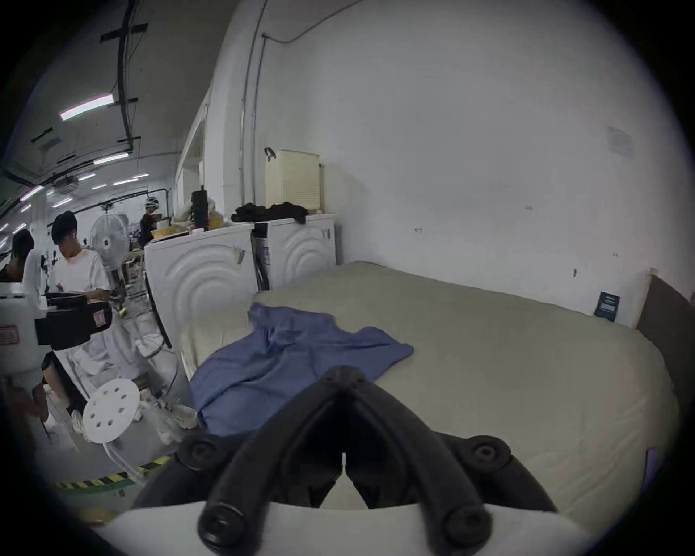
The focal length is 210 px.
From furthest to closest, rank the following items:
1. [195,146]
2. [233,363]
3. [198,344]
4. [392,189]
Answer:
[195,146] > [392,189] > [198,344] > [233,363]

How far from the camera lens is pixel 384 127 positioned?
1124 mm

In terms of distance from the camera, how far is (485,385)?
1.252ft

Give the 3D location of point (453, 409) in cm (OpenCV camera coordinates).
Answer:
(22.3, 27.7, 34.0)

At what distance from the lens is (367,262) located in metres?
1.47

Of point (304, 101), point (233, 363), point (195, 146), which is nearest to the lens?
point (233, 363)

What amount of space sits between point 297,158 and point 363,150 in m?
0.48

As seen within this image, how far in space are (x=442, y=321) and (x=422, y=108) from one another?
4.006 ft

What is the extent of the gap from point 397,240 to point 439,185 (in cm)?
45.0

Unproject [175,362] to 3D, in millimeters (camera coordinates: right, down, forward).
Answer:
(-1233, 603, 1047)

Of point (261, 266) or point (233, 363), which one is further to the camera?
point (261, 266)

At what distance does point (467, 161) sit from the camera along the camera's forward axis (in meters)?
0.88

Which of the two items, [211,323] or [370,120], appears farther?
[370,120]

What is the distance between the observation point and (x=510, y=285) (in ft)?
2.94

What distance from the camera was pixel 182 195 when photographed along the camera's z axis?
339.2 centimetres

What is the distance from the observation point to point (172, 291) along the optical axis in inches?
27.92

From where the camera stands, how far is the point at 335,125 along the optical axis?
4.435 feet

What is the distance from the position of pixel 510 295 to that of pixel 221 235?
1483 millimetres

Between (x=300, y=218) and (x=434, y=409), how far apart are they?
115.7 centimetres

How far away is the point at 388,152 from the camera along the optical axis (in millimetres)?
1172

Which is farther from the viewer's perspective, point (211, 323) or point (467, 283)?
point (467, 283)

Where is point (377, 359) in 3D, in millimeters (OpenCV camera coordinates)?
(77, 211, 503)

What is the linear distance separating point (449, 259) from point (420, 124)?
0.85 meters
